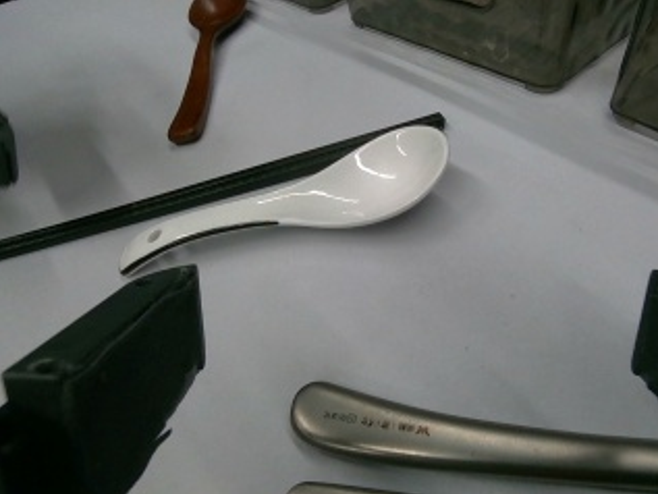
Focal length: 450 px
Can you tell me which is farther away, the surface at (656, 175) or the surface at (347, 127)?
surface at (347, 127)
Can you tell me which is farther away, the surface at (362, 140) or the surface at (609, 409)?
surface at (362, 140)
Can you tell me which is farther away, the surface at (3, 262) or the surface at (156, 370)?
surface at (3, 262)
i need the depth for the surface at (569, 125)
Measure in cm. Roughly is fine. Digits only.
18
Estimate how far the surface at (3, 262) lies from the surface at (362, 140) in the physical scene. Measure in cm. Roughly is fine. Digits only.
16
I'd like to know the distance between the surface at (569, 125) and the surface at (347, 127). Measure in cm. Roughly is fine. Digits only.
10
